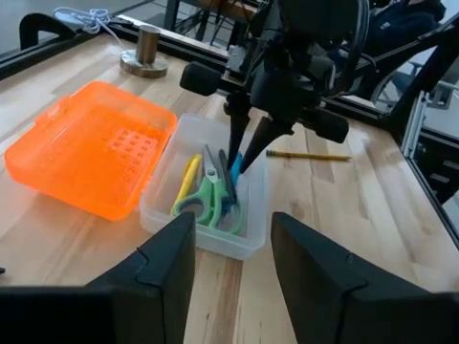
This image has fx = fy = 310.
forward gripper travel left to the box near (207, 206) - 0.213 metres
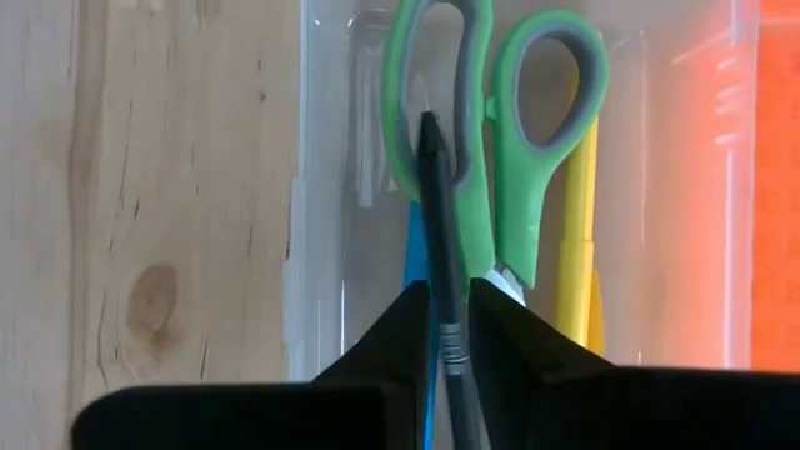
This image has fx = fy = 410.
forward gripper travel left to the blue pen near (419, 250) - 0.018 metres
